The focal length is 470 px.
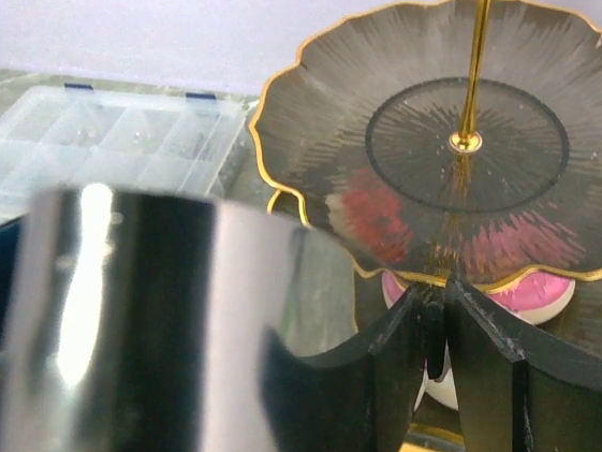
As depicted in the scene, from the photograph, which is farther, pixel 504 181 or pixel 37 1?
pixel 37 1

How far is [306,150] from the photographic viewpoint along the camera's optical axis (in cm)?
22.4

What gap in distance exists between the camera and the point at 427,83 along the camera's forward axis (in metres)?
0.260

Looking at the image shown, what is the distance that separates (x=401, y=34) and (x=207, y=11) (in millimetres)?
227

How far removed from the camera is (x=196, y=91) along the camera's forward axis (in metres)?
0.494

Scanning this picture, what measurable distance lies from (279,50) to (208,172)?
14.6 cm

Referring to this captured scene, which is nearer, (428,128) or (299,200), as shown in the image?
(299,200)

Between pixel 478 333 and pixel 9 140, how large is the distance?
427 mm

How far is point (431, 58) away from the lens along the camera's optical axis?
0.266 m

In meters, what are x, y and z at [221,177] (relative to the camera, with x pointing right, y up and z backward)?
(-0.061, 0.038, -0.381)

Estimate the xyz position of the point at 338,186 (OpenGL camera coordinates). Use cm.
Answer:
(1.7, 1.8, -21.0)

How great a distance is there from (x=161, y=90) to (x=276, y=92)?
29.8 centimetres

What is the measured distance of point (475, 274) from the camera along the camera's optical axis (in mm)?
161

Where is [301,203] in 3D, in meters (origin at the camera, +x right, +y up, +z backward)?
(0.001, 0.009, -0.191)

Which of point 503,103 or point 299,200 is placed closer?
point 299,200

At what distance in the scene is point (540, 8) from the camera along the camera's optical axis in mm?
250

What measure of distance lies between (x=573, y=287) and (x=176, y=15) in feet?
1.329

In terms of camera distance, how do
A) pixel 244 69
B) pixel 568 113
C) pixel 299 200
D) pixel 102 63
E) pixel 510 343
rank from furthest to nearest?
pixel 102 63 → pixel 244 69 → pixel 568 113 → pixel 299 200 → pixel 510 343

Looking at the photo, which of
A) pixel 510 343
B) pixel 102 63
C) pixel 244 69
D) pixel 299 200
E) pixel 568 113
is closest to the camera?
pixel 510 343

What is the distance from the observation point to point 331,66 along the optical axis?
0.260 m

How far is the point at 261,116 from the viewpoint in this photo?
0.229 m

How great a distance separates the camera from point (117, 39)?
0.492 metres

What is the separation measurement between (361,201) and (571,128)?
11.5 cm
